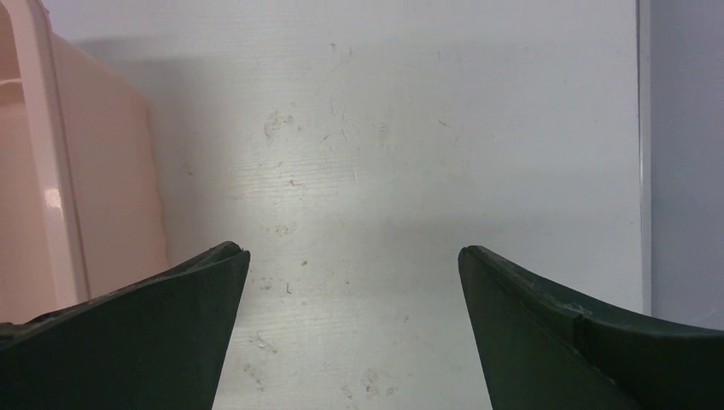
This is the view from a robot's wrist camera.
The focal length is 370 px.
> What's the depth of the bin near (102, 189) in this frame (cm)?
The camera sees the bin near (102, 189) at a depth of 23.5 centimeters.
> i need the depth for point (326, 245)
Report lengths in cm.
Relative to the camera, point (326, 245) sits at a depth of 33.6 centimeters.
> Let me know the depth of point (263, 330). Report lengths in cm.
From the lens, point (263, 330) is about 33.8 centimeters away.
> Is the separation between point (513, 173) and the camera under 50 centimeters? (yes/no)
Yes
